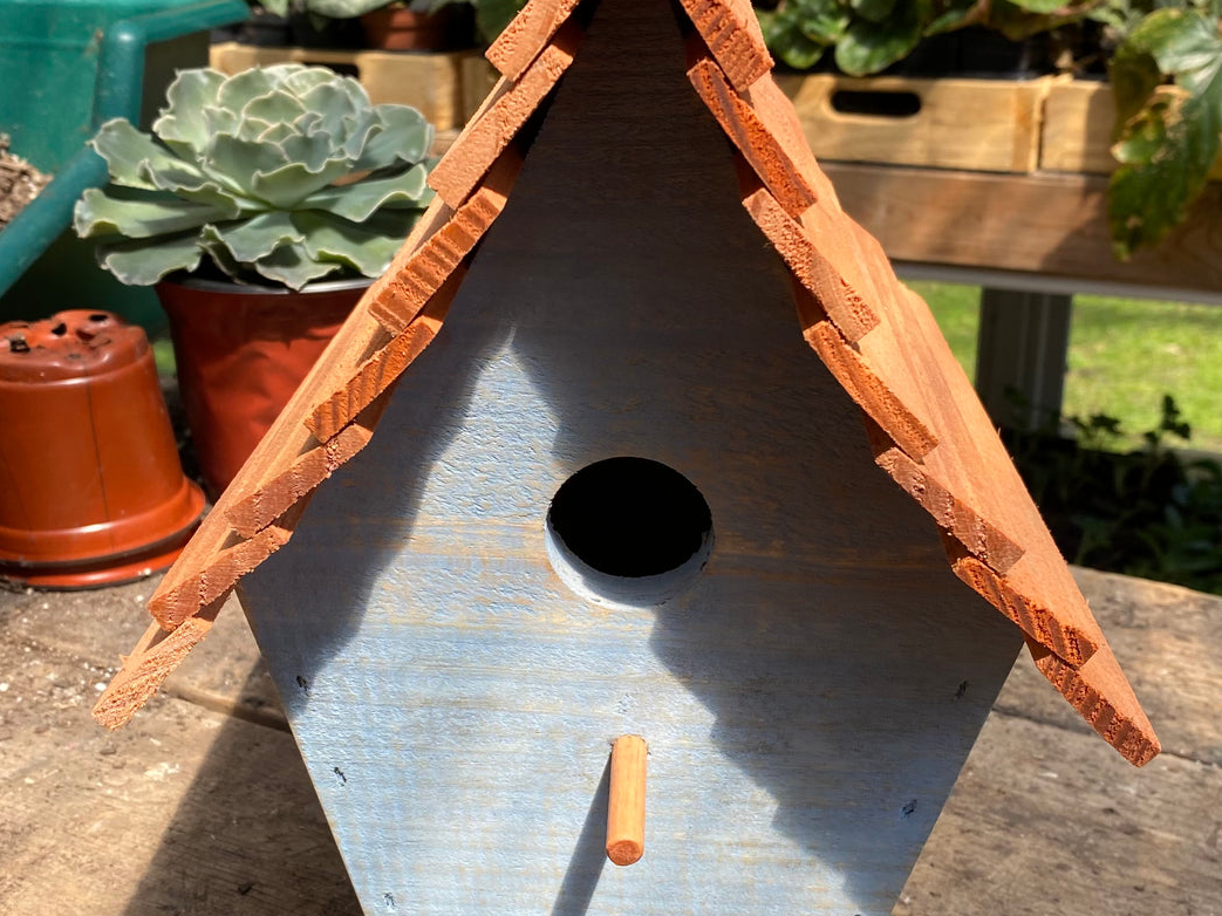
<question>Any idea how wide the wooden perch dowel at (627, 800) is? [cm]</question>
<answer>0.8 centimetres</answer>
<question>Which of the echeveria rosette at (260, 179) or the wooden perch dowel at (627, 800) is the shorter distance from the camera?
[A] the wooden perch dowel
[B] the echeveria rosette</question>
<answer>[A]</answer>
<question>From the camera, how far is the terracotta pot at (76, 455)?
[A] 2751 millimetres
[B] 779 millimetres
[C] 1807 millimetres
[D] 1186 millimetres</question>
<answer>[B]</answer>
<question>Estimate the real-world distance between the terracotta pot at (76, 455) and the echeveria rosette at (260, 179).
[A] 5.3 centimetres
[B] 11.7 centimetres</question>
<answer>[B]</answer>
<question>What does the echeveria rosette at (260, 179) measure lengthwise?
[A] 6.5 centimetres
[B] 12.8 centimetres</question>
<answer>[B]</answer>
